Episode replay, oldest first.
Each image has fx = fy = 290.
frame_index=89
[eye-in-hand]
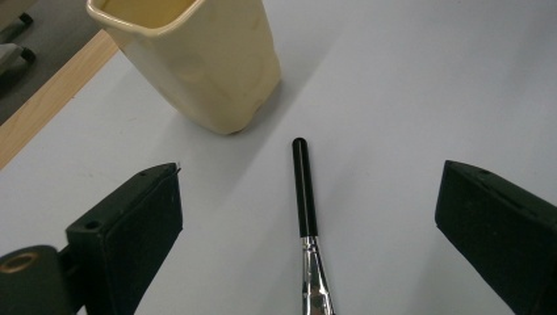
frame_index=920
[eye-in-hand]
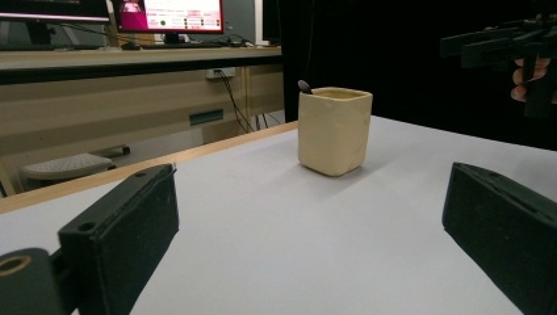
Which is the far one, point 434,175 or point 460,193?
Point 434,175
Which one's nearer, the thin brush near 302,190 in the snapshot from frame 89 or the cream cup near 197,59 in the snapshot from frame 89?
The cream cup
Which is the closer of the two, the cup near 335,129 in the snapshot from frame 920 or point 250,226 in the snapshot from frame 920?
Point 250,226 in the snapshot from frame 920
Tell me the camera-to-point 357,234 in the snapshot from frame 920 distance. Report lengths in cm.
Roughly 28.2 centimetres
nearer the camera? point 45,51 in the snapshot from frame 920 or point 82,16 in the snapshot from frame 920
Point 45,51 in the snapshot from frame 920
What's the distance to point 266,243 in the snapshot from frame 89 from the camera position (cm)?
Roughly 19.6 centimetres
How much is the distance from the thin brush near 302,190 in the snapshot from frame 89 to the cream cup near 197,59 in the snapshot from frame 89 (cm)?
Roughly 10.6 centimetres
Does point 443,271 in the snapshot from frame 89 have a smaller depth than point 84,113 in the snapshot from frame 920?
Yes
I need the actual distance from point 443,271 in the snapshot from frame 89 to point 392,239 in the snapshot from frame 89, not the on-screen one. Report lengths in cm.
Roughly 3.2 centimetres
